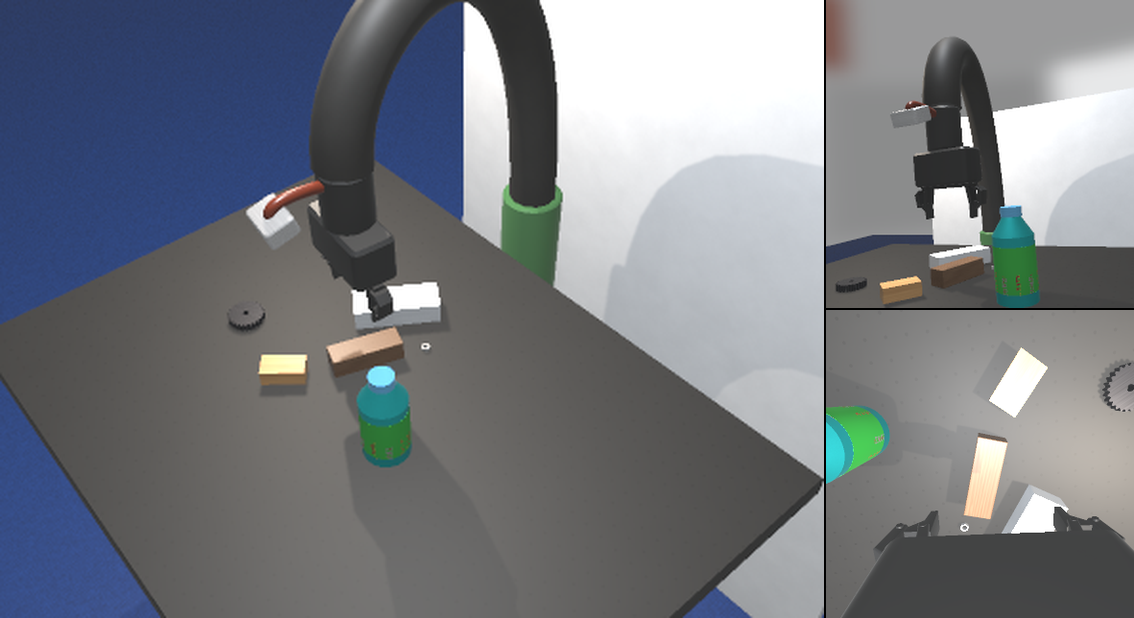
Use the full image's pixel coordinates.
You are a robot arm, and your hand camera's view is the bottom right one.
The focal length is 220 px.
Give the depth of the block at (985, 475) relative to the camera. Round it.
About 24 centimeters from the camera.

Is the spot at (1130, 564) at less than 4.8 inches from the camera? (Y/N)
Y

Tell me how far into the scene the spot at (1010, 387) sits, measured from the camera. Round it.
The depth is 22 centimeters.

